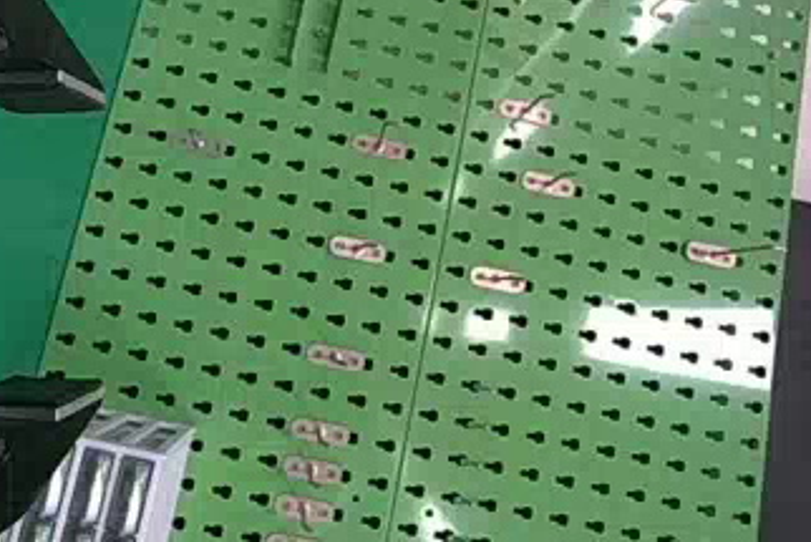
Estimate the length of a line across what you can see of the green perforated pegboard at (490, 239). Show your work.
Real size ≈ 100.5 cm
Edges: (79, 239), (784, 239)
Apparent size = 784 - 79 = 705 px
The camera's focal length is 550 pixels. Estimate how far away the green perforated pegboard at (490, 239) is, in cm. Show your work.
Distance from the camera = focal length × real size / apparent size = 550 × 100.5 / 705 = 78.4 cm
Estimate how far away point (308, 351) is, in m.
0.738
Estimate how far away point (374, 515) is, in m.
0.715
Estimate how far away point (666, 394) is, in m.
0.751
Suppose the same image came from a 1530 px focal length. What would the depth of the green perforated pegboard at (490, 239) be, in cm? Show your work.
Distance from the camera = focal length × real size / apparent size = 1530 × 100.5 / 705 = 218.1 cm
